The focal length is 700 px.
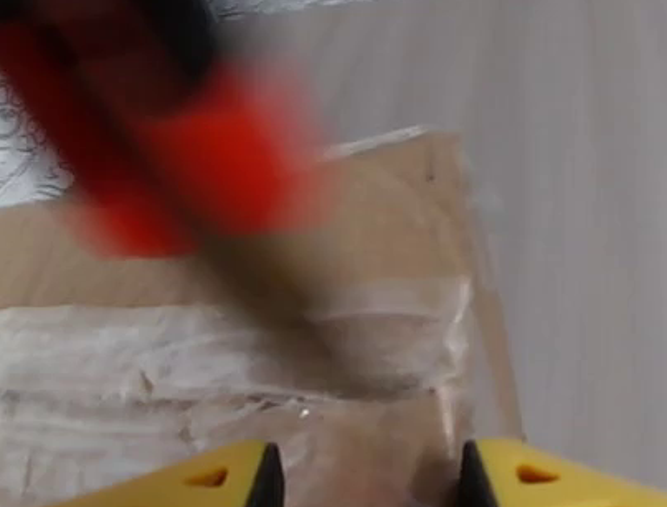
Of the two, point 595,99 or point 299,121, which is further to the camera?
point 299,121

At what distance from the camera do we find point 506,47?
1.542 ft

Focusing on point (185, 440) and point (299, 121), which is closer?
point (185, 440)

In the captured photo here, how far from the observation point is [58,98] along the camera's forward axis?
0.069 metres

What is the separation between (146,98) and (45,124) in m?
0.014

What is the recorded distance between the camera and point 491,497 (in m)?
0.078

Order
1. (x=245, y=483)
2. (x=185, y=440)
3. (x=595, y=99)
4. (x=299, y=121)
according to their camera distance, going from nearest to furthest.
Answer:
(x=245, y=483) → (x=185, y=440) → (x=595, y=99) → (x=299, y=121)

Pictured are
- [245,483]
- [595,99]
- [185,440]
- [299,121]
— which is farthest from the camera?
[299,121]

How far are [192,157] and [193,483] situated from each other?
39mm

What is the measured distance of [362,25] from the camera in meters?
0.555

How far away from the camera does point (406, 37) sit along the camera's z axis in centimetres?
51.9

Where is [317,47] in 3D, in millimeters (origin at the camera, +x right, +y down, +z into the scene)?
(-13, -167, 552)

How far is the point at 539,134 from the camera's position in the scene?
39.7 centimetres

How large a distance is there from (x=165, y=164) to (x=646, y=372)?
25.7 cm

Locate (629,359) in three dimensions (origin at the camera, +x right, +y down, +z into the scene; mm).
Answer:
(126, 49, 279)

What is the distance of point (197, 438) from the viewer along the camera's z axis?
0.387 ft

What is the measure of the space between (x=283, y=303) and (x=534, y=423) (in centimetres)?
21.3

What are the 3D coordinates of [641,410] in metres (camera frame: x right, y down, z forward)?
(0.125, 0.069, 0.261)

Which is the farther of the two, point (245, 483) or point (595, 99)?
point (595, 99)

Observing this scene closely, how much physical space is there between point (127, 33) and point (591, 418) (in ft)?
0.846

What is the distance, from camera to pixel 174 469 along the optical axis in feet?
0.270

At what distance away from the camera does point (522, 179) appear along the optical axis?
1.234 ft

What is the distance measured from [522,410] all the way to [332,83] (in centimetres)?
30.3
